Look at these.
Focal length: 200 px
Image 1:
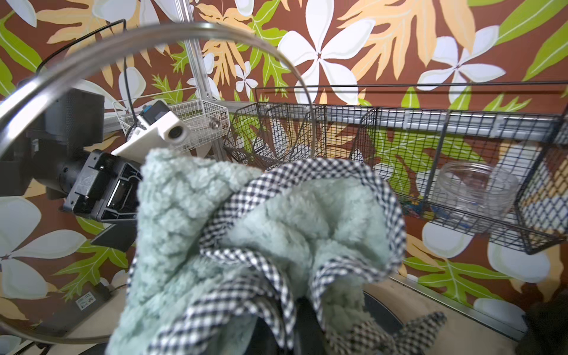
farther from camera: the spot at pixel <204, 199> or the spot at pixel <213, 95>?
spot at pixel <213, 95>
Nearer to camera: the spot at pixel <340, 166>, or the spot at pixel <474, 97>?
spot at pixel <340, 166>
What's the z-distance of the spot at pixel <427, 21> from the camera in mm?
312
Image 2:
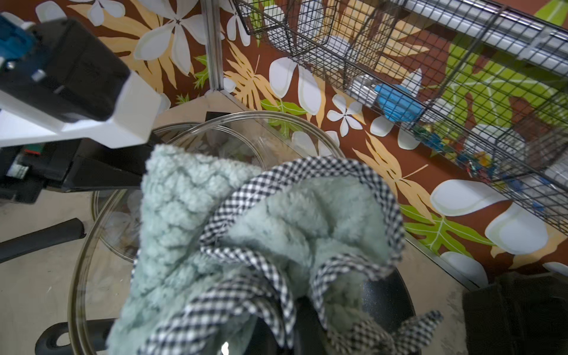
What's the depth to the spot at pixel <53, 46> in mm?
72
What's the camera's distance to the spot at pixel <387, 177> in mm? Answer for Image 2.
499
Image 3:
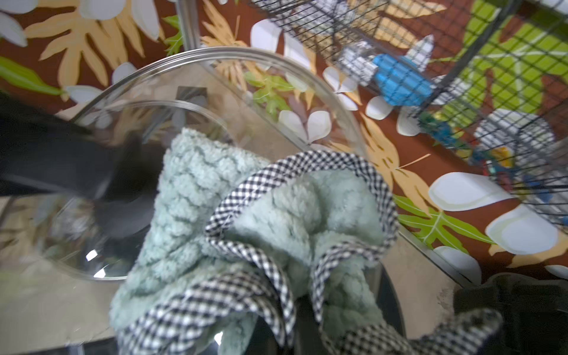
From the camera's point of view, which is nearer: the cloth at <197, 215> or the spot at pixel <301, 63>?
cloth at <197, 215>
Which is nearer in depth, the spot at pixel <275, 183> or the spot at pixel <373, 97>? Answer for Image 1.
spot at pixel <275, 183>
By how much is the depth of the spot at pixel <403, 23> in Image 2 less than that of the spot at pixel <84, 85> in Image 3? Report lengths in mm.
170
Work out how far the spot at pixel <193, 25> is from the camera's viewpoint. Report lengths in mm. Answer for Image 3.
585
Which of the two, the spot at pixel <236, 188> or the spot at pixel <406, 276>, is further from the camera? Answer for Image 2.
spot at pixel <406, 276>
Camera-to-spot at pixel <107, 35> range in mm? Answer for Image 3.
473
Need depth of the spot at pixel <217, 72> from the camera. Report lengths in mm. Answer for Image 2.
714
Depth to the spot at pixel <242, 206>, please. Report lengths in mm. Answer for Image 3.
81
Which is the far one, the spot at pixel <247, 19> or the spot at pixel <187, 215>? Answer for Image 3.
spot at pixel <247, 19>
